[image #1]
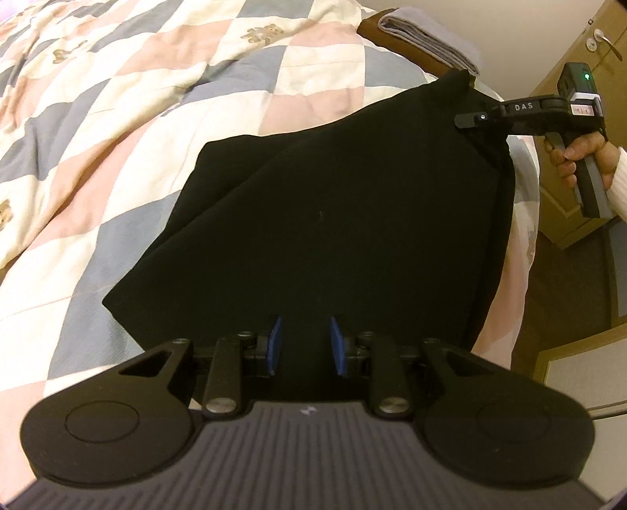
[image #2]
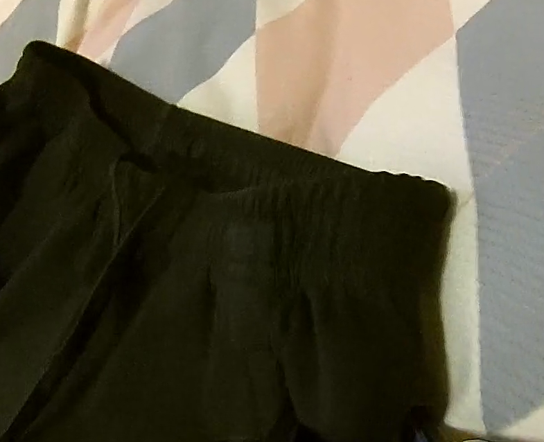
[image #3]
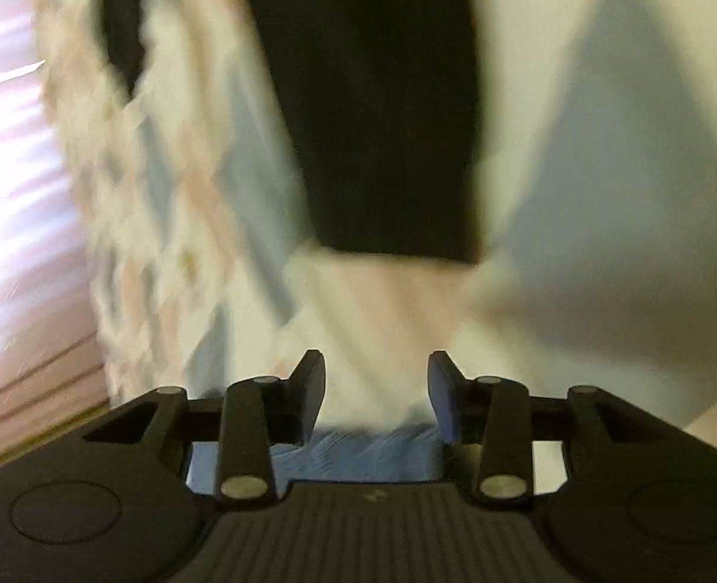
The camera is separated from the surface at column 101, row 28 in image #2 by 0.404 meters.
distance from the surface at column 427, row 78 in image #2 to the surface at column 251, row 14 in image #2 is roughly 0.134 meters
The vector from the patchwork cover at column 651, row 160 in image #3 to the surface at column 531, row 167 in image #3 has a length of 0.047 meters.
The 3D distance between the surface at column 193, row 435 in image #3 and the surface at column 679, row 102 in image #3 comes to 0.159 meters.
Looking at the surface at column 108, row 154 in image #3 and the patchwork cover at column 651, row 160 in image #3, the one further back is the surface at column 108, row 154 in image #3.
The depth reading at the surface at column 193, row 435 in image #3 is 0.093 meters.
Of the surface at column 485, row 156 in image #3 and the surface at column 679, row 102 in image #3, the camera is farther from the surface at column 485, row 156 in image #3.
